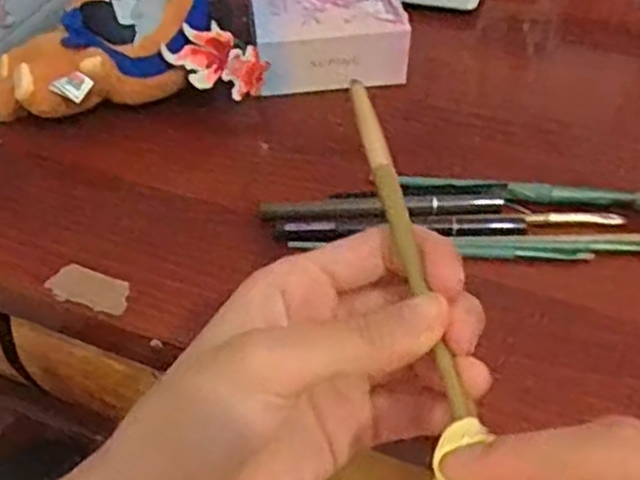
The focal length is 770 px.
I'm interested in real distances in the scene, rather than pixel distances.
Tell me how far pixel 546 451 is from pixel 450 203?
0.778 ft

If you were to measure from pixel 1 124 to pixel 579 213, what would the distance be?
0.342m

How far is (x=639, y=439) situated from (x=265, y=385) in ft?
0.310

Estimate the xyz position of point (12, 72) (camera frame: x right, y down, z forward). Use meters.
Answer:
(-0.183, -0.100, 0.437)

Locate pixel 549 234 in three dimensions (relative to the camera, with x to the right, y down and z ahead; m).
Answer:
(0.113, -0.003, 0.402)

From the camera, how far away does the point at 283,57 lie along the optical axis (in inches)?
18.63

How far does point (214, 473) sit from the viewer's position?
226 millimetres

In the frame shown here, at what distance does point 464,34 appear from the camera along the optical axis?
0.572m

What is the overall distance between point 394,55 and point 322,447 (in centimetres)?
29.7

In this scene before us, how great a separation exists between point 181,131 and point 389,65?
138mm

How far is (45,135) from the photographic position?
1.544ft

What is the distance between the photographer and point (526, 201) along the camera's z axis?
41.5 cm

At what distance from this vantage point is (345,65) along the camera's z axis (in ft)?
1.593

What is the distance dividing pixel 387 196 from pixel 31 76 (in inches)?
10.52

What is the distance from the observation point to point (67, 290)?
37.4 cm

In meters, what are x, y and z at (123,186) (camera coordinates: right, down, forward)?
(-0.125, -0.034, 0.477)

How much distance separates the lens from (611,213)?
1.349 feet

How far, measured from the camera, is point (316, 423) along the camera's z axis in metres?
0.254
